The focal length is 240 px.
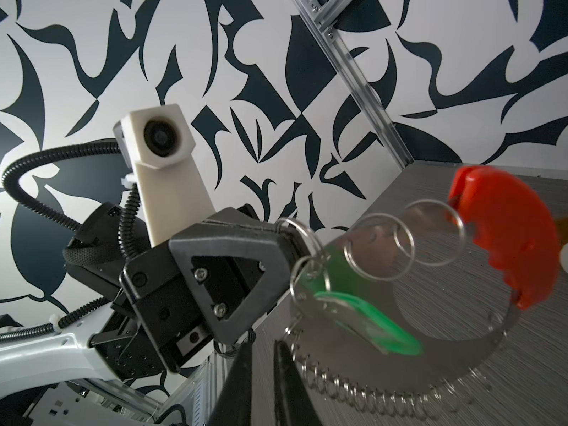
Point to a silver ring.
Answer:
(307, 236)

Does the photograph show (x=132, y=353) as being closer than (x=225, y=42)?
Yes

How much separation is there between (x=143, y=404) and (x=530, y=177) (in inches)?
41.81

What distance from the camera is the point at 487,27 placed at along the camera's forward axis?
36.9 cm

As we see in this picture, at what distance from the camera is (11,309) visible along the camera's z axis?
527 mm

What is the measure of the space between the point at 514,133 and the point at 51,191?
0.93m

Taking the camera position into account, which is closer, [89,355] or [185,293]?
[185,293]

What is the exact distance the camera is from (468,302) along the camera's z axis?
1.198 ft

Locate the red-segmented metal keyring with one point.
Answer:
(506, 236)

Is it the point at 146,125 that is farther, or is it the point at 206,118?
the point at 206,118

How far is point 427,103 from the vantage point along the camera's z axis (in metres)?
0.54

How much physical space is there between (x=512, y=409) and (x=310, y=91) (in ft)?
2.05

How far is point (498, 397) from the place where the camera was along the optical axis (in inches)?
11.29

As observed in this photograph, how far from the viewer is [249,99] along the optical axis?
582 mm

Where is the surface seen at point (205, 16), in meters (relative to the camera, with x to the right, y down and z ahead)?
(-0.175, -0.405, 0.515)

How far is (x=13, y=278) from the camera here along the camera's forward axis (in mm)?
514

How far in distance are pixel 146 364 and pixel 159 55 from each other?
0.56m

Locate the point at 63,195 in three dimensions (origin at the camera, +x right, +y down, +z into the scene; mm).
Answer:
(-510, -37, 507)

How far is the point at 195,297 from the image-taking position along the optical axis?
0.13 metres
